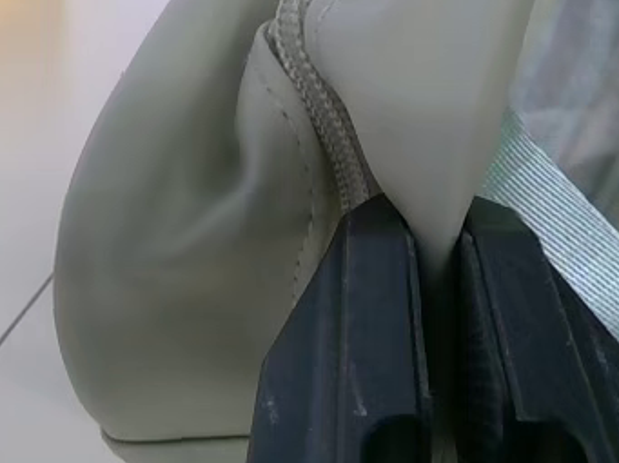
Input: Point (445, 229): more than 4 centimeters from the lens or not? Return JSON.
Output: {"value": true}
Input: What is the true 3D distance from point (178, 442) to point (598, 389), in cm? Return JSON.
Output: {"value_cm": 8.1}
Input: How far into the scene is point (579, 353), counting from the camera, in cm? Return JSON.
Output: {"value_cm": 6.6}
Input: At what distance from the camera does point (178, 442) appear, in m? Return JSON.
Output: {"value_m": 0.125}
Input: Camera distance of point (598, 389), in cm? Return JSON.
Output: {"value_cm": 6.4}
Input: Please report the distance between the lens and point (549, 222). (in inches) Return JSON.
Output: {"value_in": 3.8}
